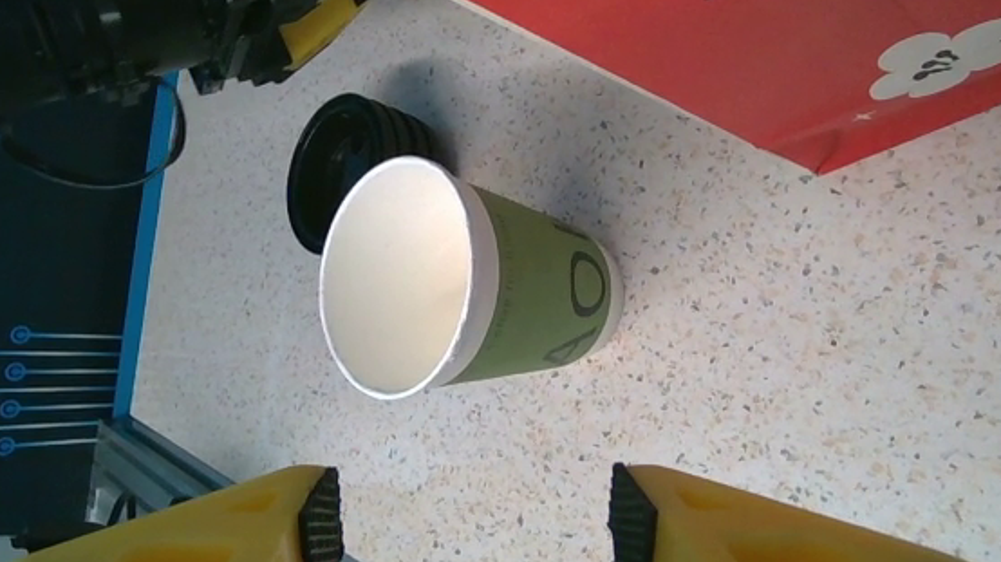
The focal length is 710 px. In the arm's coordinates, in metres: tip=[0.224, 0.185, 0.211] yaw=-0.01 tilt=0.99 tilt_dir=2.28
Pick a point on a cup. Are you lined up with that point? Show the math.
Cup: at (450, 284)
Where the gripper would land, going straight down: (902, 432)
Offset right in the picture ≈ -0.166 m
Offset up in the picture ≈ 0.063 m
Picture right, in the arm's axes = (cos(yaw), sin(yaw)) = (cos(-0.01), sin(-0.01)) = (1.000, -0.010)
Picture up, in the arm's axes = (-sin(yaw), cos(yaw)) = (0.010, 1.000)
Move = offset right × picture right + offset up × picture up = -0.166 × (1.000, -0.010) + 0.063 × (0.010, 1.000) = (-0.165, 0.065) m
New position = tip + move = (0.224, 0.185) + (-0.165, 0.065) = (0.059, 0.250) m
Distance to move = √((-0.165)² + 0.065²) = 0.177 m
Lined up (within 0.02 m)? 0.177 ≥ 0.02, so no
